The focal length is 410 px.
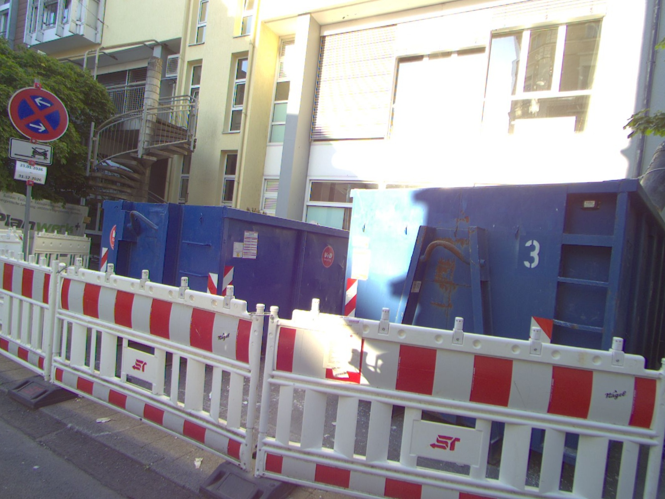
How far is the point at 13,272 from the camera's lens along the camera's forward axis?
3.79 metres

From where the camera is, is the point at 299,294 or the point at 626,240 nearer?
the point at 626,240

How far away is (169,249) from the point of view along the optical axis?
4421 millimetres

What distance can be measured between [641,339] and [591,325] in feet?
5.10

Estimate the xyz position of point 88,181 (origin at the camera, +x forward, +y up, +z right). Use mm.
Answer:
(9871, 1575, -5935)

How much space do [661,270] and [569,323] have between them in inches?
111

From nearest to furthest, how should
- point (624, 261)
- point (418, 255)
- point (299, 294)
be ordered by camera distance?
point (624, 261)
point (418, 255)
point (299, 294)

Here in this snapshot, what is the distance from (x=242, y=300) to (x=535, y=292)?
2.81 metres

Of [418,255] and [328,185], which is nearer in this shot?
[418,255]

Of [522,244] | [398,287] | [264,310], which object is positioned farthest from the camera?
[264,310]

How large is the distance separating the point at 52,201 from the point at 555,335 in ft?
38.2

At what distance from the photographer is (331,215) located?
11689 millimetres

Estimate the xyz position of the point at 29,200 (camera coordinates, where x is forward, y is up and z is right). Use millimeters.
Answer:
(9647, 1125, -7237)

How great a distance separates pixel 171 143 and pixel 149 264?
23.1 ft

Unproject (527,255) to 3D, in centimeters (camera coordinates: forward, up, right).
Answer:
(319, -5, 150)

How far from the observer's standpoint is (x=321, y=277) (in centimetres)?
563

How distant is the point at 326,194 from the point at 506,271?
33.5 ft

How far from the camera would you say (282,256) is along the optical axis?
195 inches

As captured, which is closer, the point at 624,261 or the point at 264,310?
the point at 624,261

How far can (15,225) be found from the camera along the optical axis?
9.47 m

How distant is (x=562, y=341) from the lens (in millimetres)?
3072

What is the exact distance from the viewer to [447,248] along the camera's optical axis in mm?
3289

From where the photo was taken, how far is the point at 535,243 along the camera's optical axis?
10.3 feet
